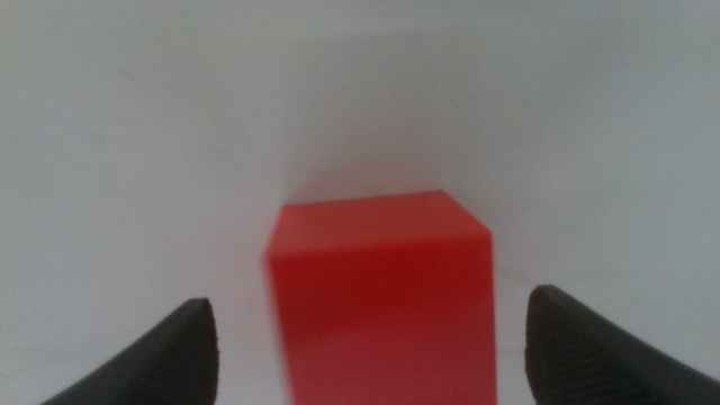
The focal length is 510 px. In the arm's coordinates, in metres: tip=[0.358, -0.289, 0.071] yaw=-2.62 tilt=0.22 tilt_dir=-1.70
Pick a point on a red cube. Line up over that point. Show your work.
Red cube: pixel (383, 298)
Where the gripper would land: (375, 331)
Error right in the picture ≈ 0.002 m
Error up in the picture ≈ 0.008 m
Picture right, in the arm's axes = (cos(yaw), sin(yaw)) = (cos(-2.62), sin(-2.62)) = (-0.867, -0.498)
Picture up, in the arm's axes = (-sin(yaw), cos(yaw)) = (0.498, -0.867)
Move = error right · picture right + error up · picture up = 0.002 · (-0.867, -0.498) + 0.008 · (0.498, -0.867) = (0.002, -0.008) m
New position = tip + move = (0.358, -0.289) + (0.002, -0.008) = (0.360, -0.297) m
Distance to move = √(0.002² + (-0.008)²) = 0.008 m
Lined up to begin with (within 0.02 m)? 0.008 < 0.02, so yes
